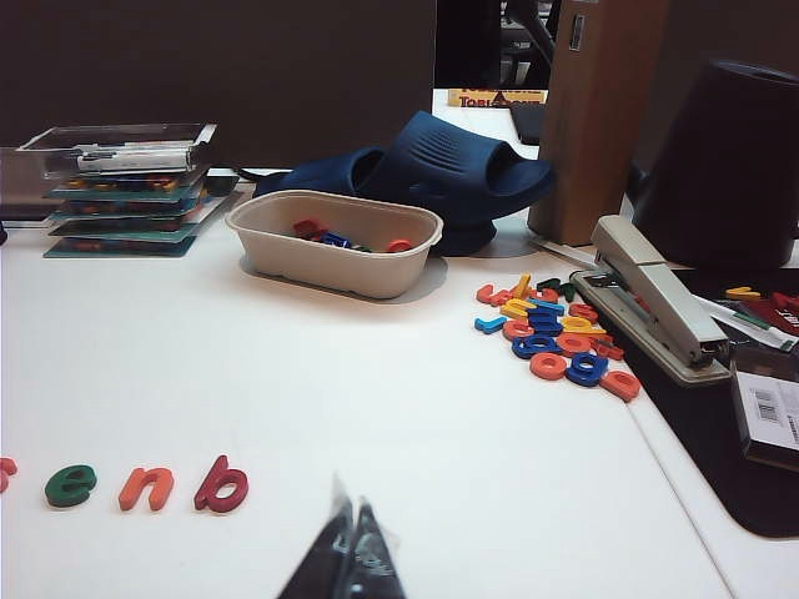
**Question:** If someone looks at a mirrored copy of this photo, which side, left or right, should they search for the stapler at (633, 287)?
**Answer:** Left

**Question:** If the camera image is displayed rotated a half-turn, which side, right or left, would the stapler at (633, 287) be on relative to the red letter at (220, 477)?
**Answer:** Left

